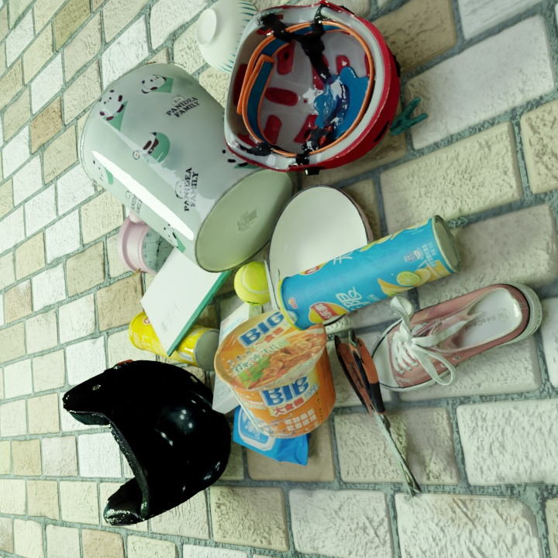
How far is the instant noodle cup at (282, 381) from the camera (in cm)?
93.4
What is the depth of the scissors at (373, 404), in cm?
87.2
